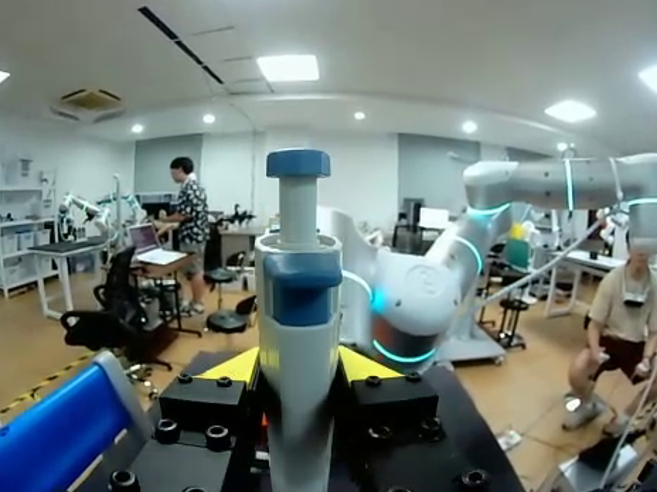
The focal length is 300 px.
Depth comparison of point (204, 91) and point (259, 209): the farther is point (259, 209).
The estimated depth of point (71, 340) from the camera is 112 cm.
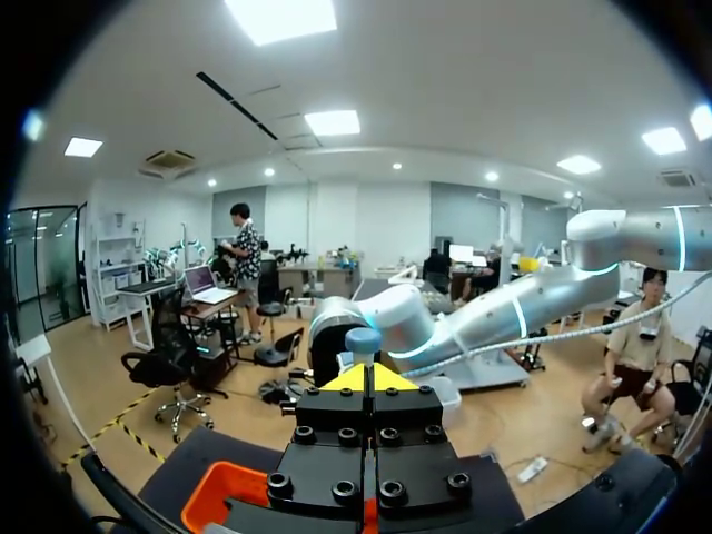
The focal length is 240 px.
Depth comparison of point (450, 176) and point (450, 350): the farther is point (450, 176).
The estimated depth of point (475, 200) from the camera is 471 cm.
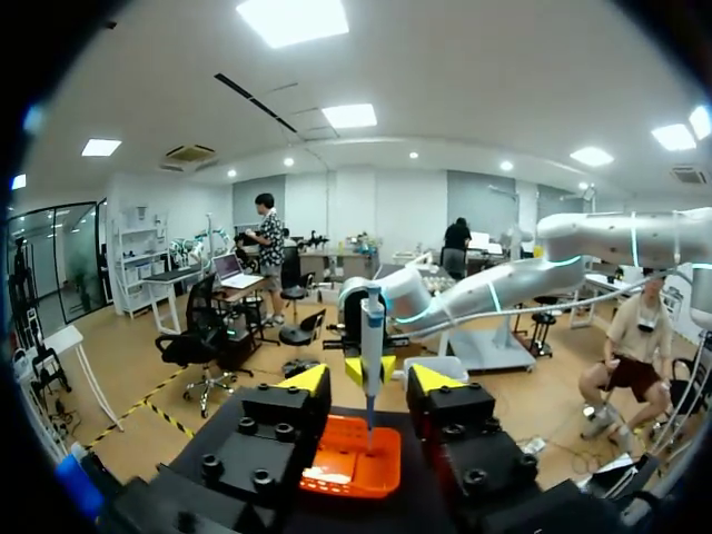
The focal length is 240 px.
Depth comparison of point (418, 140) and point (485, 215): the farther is point (485, 215).
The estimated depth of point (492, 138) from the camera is 268 cm.
